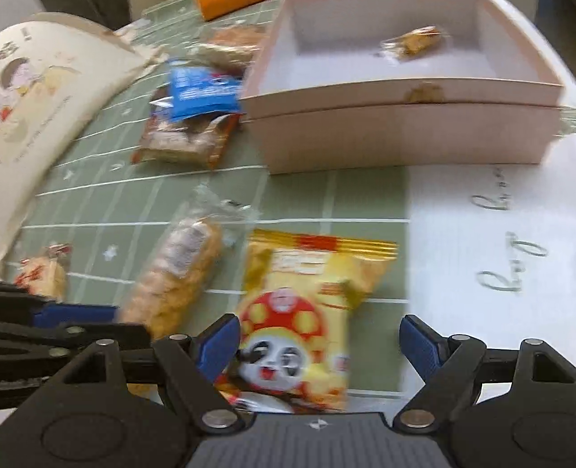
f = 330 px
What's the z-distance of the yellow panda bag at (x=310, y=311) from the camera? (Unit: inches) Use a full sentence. The z-distance from the camera to the yellow panda bag at (x=310, y=311) is 5.0 inches.
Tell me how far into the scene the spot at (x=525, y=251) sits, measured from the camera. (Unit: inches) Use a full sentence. The camera sees the spot at (x=525, y=251) at a depth of 6.1 inches.
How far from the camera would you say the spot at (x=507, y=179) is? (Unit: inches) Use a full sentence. In camera coordinates, the spot at (x=507, y=179) has a depth of 7.1 inches.
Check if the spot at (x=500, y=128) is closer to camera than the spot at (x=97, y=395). Nope
